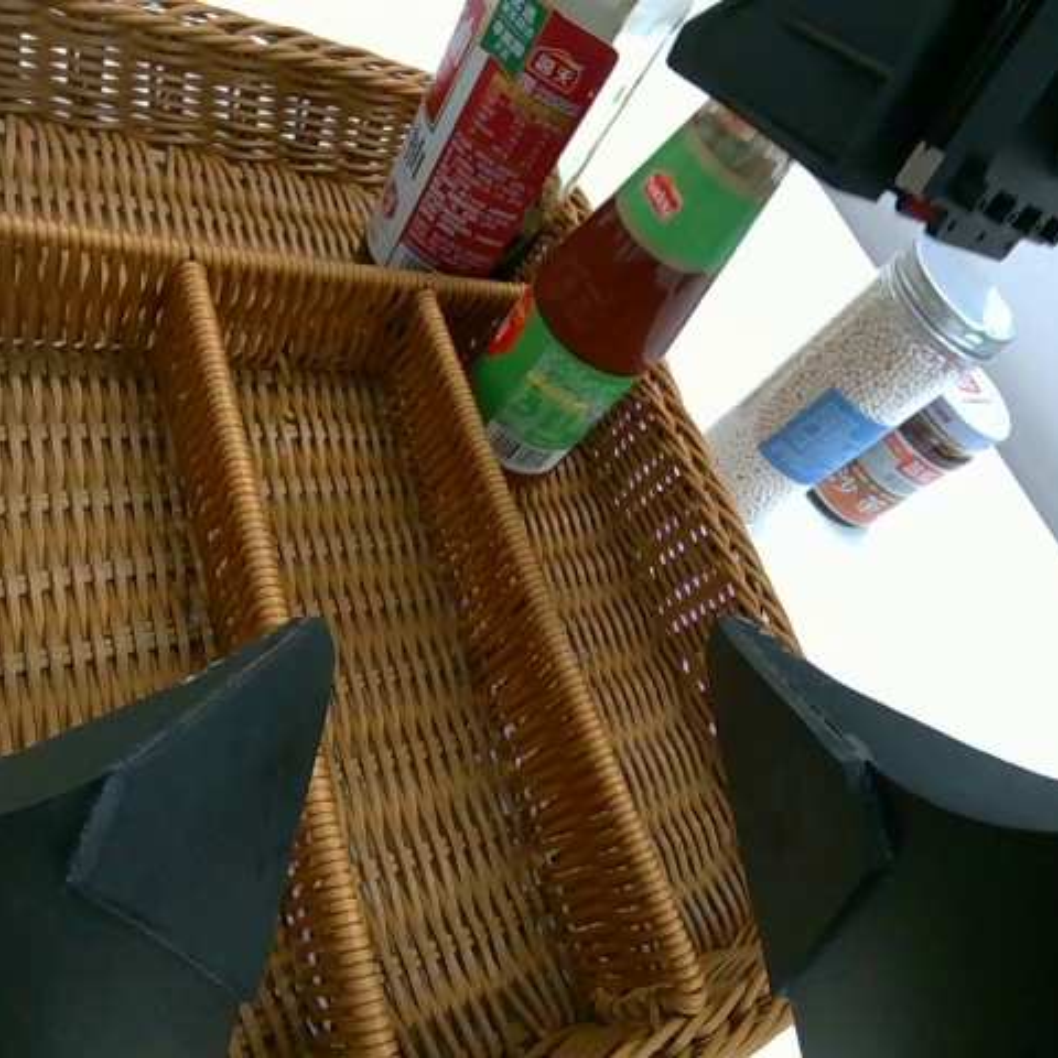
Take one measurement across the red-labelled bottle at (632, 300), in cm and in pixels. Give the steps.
Physical size ≈ 5.0 cm
Edges: (557, 248), (679, 332)
Size in the image = √((679 − 557)² + (332 − 248)²) = 148 px
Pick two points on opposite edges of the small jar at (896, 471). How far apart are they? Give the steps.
Physical size ≈ 10.4 cm
Edges: (834, 517), (1000, 397)
Size in the image = √((1000 − 834)² + (517 − 397)²) = 205 px
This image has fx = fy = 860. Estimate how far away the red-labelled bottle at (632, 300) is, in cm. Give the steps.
Distance = focal length × physical size ÷ size in the image = 860 × 5.0 ÷ 148 = 29.1 cm
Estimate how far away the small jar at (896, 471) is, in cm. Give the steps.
Distance = focal length × physical size ÷ size in the image = 860 × 10.4 ÷ 205 = 43.6 cm
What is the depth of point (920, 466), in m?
0.448
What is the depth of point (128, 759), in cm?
8.3
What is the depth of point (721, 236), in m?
0.270
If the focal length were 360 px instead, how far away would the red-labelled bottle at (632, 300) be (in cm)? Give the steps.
Distance = focal length × physical size ÷ size in the image = 360 × 5.0 ÷ 148 = 12.2 cm
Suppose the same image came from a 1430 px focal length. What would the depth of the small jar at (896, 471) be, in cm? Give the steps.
Distance = focal length × physical size ÷ size in the image = 1430 × 10.4 ÷ 205 = 72.5 cm
